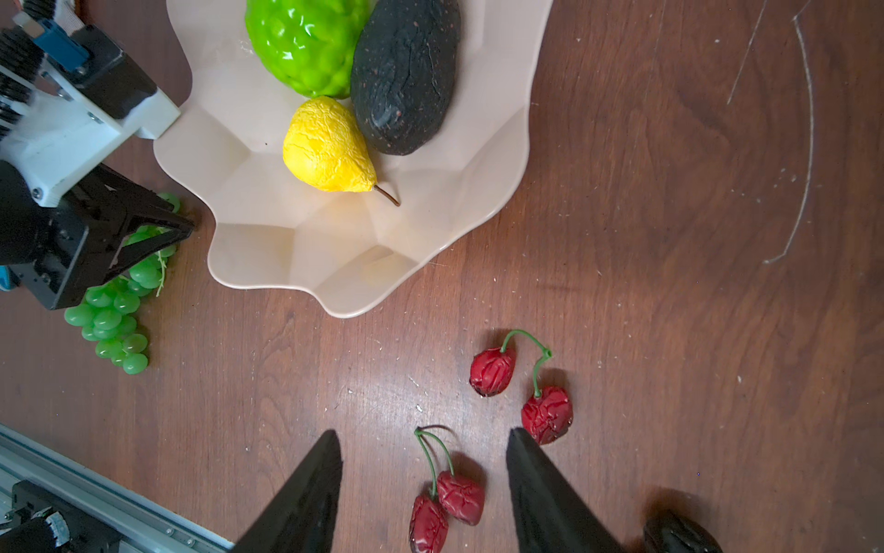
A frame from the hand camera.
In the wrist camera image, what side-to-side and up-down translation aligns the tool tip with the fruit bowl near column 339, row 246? Left by 5.5 centimeters and up by 0.7 centimeters
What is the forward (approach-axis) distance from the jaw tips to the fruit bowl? 13.1 centimeters
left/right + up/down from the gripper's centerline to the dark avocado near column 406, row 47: Left by 0.7 centimeters and up by 11.1 centimeters
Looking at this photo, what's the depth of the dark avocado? 15.5 centimeters
